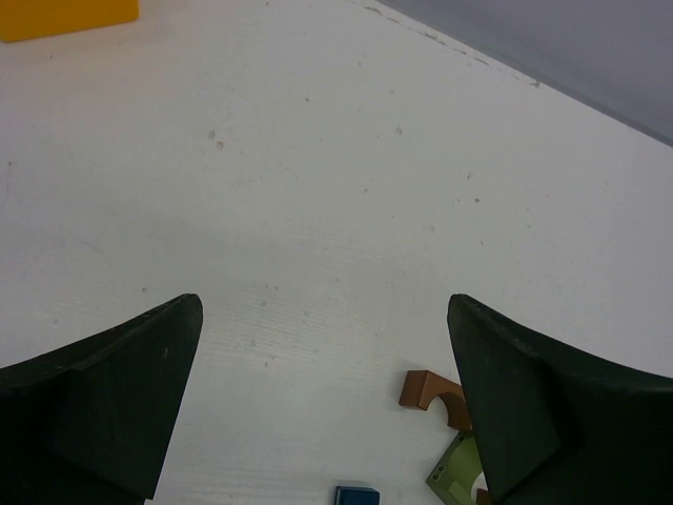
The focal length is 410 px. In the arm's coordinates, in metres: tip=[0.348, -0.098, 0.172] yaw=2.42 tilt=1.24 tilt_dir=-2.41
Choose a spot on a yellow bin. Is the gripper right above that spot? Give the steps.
Yellow bin: at (24, 23)
Going straight down, the gripper lands at: (246, 371)
Error right in the image ≈ -0.184 m
Error up in the image ≈ 0.232 m
Image right, in the arm's axes = (cos(yaw), sin(yaw)) = (cos(2.42), sin(2.42)) = (-0.751, 0.661)
Image up, in the arm's axes = (-sin(yaw), cos(yaw)) = (-0.661, -0.751)
Move = error right × image right + error up × image up = -0.184 × (-0.751, 0.661) + 0.232 × (-0.661, -0.751) = (-0.015, -0.296) m
Target = tip + move = (0.348, -0.098) + (-0.015, -0.296) = (0.333, -0.394) m
Distance to move = √((-0.015)² + (-0.296)²) = 0.296 m
Lined up (within 0.02 m)? 0.296 ≥ 0.02, so no
